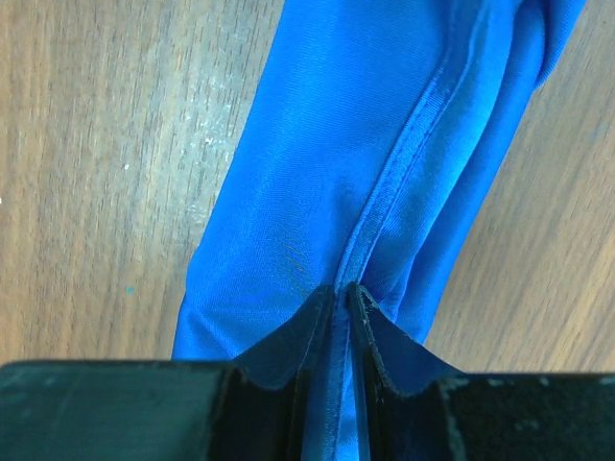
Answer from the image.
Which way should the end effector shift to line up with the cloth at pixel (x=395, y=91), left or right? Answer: right
